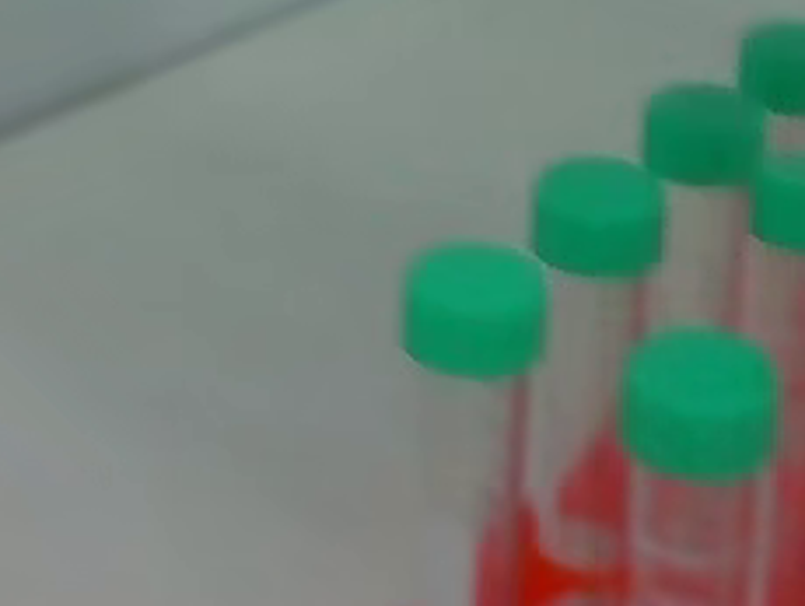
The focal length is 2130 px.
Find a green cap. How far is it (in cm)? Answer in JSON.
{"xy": [701, 387], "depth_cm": 28.0}
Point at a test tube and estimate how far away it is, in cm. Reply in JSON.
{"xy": [477, 299], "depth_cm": 29.9}
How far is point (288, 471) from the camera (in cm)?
46.4
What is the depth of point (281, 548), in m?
0.439
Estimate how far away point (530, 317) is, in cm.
29.9
